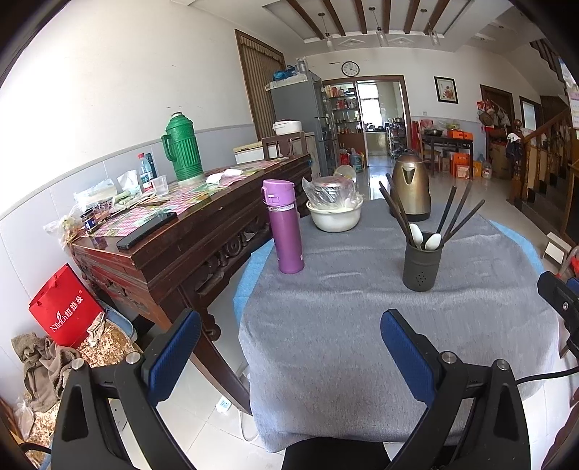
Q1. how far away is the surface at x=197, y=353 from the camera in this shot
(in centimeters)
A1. 43.7

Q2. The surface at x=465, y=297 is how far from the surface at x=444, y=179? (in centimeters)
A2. 360.2

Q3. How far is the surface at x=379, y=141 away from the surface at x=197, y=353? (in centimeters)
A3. 476.1

